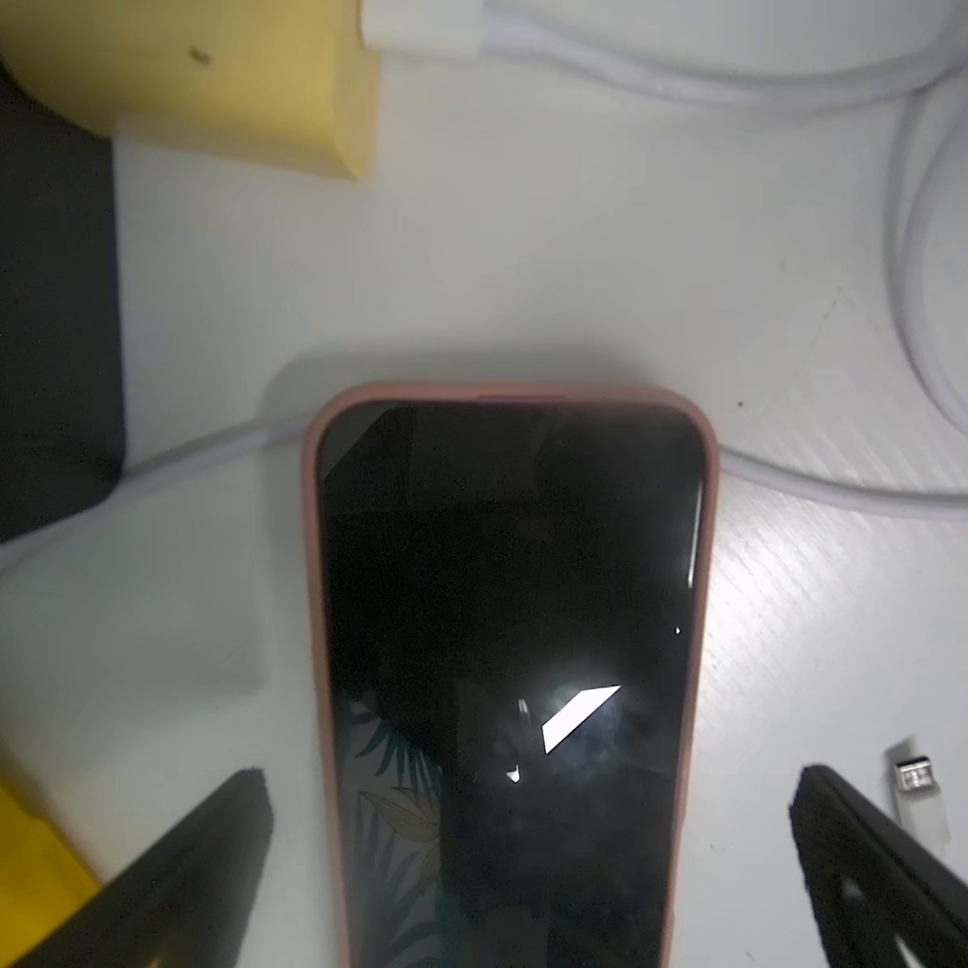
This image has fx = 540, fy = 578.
Input: What distance separates the phone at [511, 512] from the camera?
Output: 3.8 inches
Input: To point directly at the phone, which way does the arm need to shift in the wrist camera view, upward or downward?
Output: up
